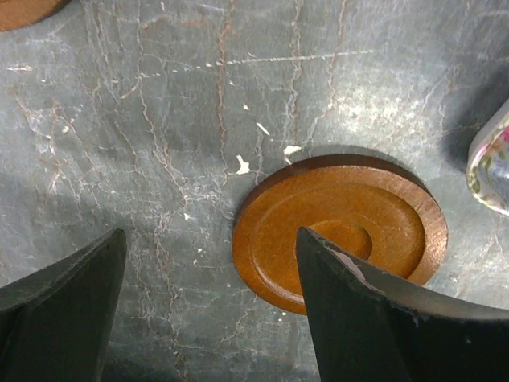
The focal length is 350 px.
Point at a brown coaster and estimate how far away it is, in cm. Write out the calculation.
Pixel: (351, 196)
Endpoints: (233, 254), (436, 204)
Apparent span = sqrt((436 - 233)^2 + (254 - 204)^2) = 209 px
Physical span ≈ 10.3 cm
Depth = focal length * physical span / apparent span = 350 * 10.3 / 209 = 17.2 cm
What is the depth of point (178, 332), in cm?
26.4
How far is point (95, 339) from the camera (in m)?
0.108
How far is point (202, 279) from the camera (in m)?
0.227
